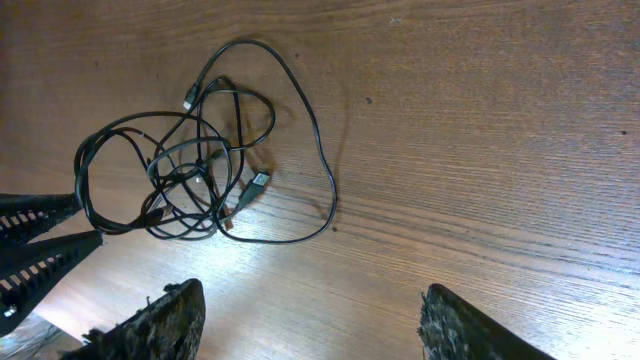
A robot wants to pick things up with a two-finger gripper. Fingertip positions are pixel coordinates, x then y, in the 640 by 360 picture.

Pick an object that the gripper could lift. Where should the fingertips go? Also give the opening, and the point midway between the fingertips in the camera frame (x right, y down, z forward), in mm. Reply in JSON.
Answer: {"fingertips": [[168, 134], [178, 190]], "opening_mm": 63, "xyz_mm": [-154, -17, 348]}

